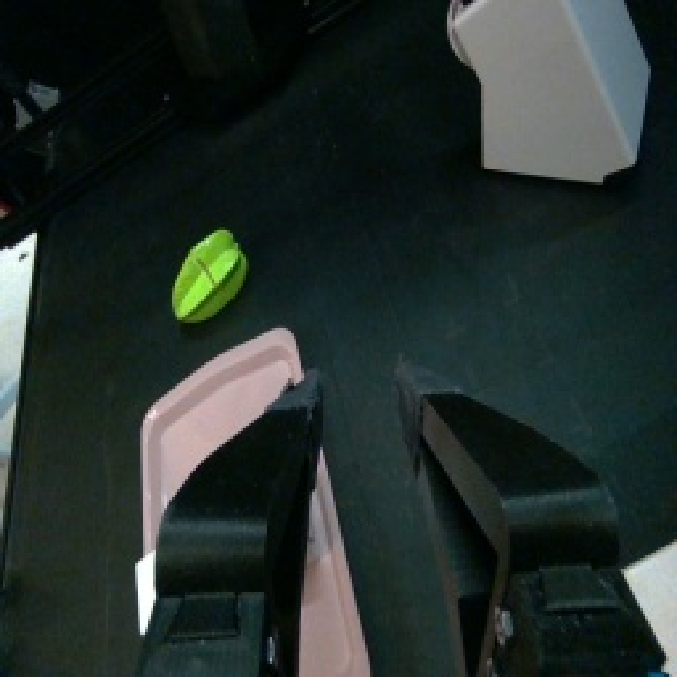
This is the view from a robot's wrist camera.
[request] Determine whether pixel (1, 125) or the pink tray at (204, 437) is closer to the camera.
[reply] pink tray at (204, 437)
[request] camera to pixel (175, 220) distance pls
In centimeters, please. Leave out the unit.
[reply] 45.6
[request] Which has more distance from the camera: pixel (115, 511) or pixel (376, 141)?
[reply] pixel (376, 141)
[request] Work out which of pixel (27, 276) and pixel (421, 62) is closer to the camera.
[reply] pixel (421, 62)
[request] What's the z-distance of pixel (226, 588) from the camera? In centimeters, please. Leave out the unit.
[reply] 7.2
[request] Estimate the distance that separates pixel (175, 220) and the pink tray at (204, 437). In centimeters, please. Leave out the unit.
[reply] 21.2
